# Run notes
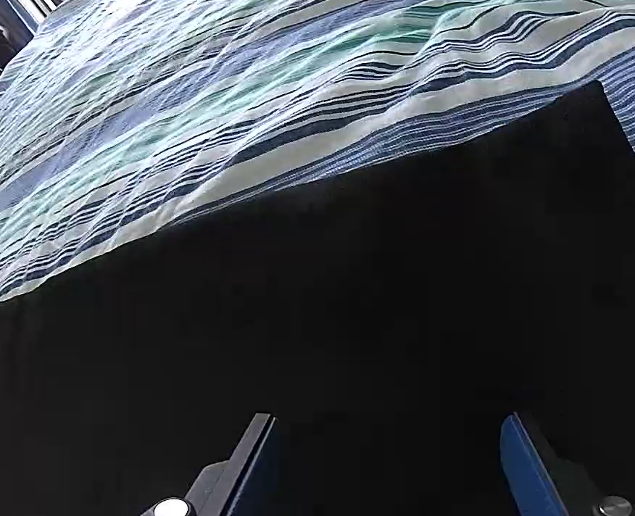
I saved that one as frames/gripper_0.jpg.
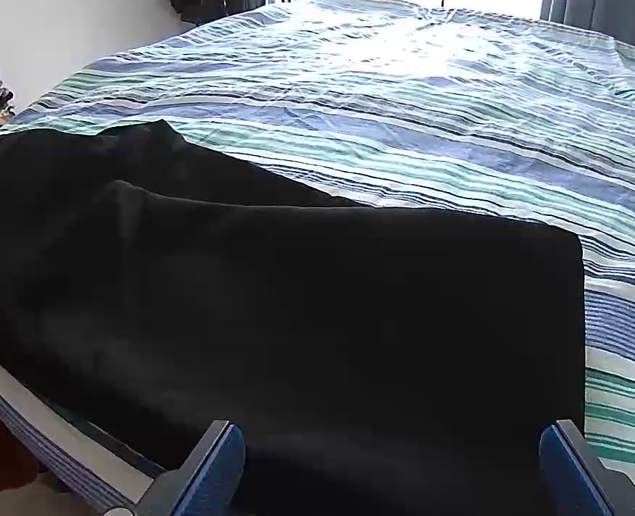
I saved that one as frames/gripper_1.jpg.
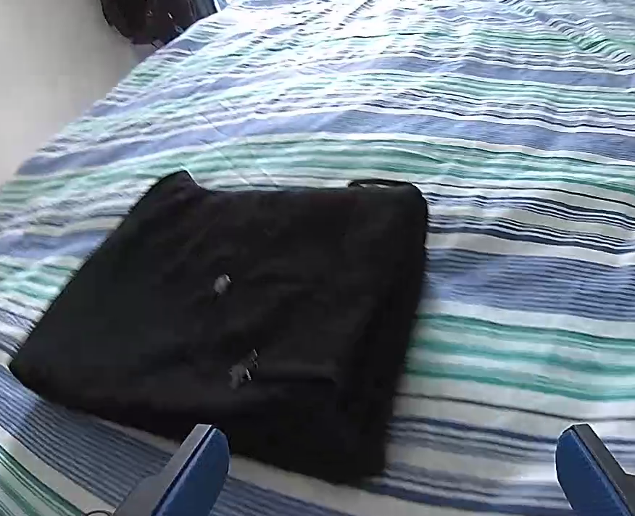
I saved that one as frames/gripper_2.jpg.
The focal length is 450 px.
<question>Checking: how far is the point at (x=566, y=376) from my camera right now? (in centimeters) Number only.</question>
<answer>19.7</answer>
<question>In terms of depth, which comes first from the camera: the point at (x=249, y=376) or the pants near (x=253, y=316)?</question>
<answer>point at (x=249, y=376)</answer>
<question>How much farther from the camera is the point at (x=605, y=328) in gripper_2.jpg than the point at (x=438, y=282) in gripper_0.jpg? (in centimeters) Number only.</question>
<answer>8.2</answer>
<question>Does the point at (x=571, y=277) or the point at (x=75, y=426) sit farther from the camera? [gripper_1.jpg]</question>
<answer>point at (x=75, y=426)</answer>
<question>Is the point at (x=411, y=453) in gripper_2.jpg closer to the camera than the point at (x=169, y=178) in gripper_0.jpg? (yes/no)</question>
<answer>Yes.</answer>
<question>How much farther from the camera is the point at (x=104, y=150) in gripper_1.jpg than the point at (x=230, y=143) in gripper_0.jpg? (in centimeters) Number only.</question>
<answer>4.7</answer>
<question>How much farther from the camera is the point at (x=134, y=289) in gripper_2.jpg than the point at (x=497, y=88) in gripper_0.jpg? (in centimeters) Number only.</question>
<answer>10.7</answer>
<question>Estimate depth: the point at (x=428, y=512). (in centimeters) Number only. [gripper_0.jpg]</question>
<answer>10.6</answer>
